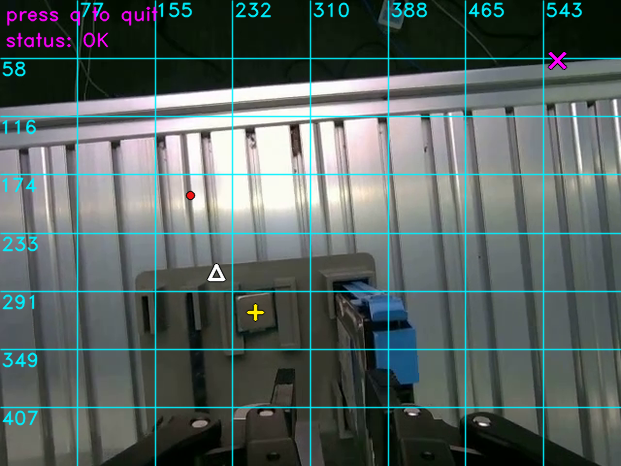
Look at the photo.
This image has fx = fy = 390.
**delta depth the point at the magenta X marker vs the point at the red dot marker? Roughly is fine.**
approx. 88 cm

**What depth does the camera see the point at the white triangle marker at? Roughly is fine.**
approx. 33 cm

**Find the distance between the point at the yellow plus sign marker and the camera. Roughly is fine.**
approx. 32 cm

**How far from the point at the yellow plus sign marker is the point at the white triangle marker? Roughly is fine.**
approx. 5 cm

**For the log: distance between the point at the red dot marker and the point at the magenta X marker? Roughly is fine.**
approx. 137 cm

